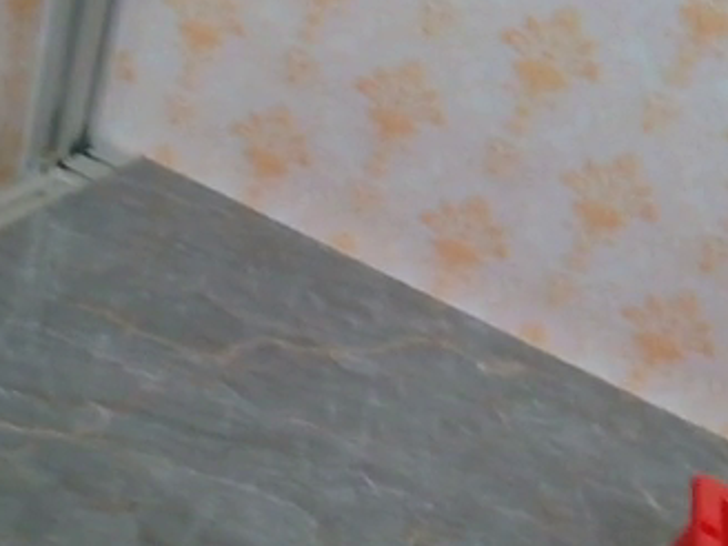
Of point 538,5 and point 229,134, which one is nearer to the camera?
point 538,5

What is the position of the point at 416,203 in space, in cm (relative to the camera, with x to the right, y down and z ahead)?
(3.4, -4.5, 58.0)

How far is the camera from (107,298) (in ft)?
1.450

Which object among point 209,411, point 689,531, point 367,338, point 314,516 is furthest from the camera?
point 367,338

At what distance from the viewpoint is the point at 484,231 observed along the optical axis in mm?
573

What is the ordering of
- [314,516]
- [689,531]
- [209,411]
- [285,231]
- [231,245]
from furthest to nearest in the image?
[285,231] > [231,245] > [209,411] > [314,516] > [689,531]

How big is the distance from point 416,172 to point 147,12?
21.1cm

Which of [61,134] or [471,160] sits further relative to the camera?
[61,134]

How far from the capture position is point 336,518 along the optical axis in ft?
1.204

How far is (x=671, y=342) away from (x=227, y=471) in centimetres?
32.2

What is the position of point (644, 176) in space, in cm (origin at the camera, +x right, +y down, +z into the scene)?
(16.7, -5.7, 53.3)

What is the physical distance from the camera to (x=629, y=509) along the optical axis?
0.447 meters

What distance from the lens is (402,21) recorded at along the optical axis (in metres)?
0.543

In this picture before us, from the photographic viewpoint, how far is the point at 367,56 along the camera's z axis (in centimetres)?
55.7

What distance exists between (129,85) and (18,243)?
0.641 ft

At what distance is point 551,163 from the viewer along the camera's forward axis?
0.547 m

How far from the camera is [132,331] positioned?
1.397 feet

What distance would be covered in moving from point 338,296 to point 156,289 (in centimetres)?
11.5

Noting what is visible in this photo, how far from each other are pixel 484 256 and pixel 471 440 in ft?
0.536

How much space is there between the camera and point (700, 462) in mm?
510

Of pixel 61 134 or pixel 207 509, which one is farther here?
pixel 61 134

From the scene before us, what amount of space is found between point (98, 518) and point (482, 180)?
1.096 ft

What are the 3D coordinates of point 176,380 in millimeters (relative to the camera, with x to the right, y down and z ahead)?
(-89, 51, 407)
